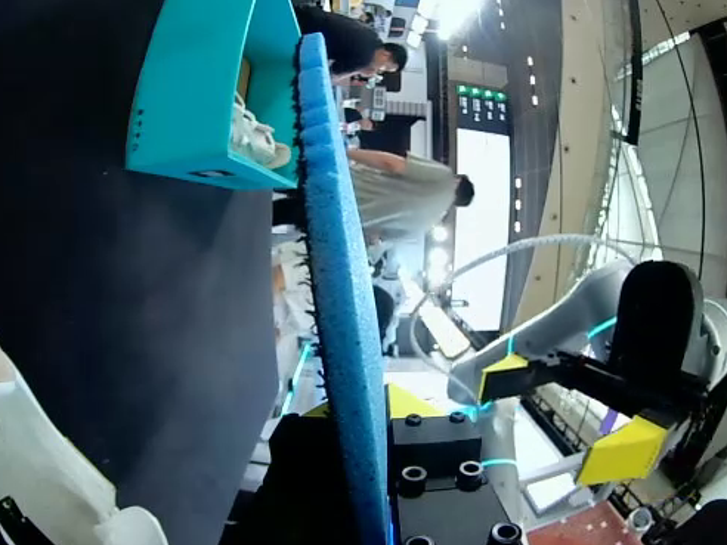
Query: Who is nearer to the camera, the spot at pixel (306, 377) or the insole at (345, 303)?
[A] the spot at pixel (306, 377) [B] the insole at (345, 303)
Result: B
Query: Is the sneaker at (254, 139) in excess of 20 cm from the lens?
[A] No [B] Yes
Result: B
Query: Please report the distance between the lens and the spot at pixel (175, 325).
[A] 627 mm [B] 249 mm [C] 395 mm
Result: C
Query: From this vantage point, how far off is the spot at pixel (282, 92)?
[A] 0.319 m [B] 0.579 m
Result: B
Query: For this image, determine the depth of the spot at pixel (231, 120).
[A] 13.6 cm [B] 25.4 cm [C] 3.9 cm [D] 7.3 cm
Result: B
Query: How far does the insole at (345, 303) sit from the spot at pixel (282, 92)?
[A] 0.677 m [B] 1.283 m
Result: A
